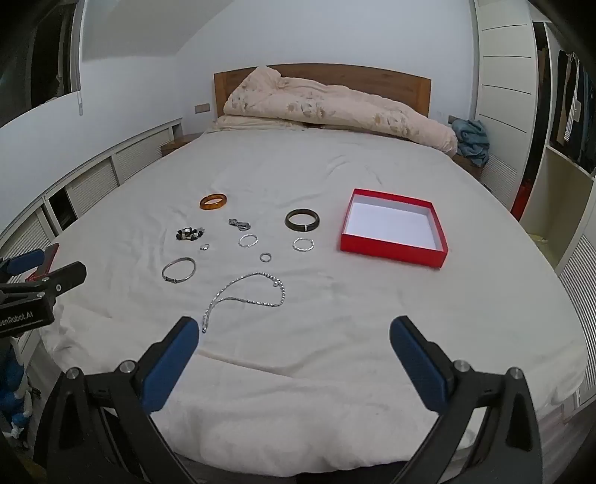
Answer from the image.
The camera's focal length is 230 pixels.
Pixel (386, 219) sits 497 mm from the camera.
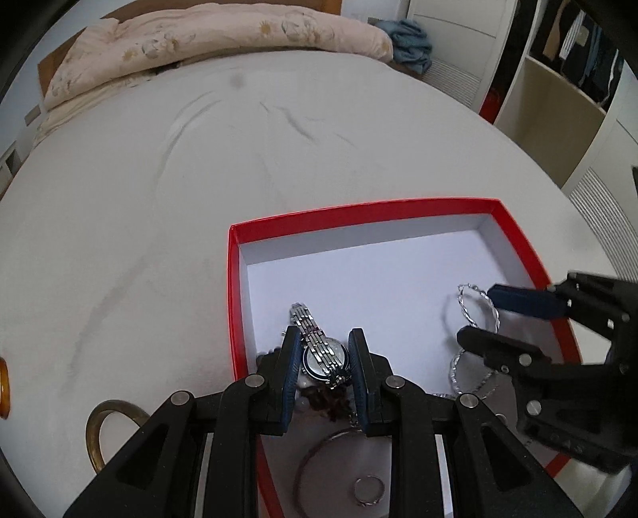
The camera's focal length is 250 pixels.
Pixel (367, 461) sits 101 mm from the camera.
